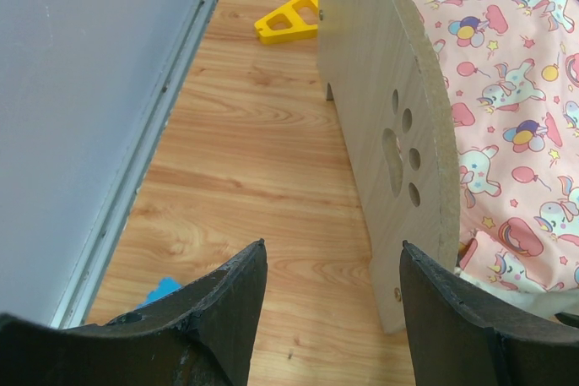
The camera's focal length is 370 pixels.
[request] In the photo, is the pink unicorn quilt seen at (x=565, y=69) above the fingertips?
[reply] yes
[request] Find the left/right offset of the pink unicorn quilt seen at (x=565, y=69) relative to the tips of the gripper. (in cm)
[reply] right: 20.5
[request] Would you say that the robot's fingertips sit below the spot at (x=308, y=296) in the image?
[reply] no
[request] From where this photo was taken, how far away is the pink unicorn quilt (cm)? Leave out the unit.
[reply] 32.2
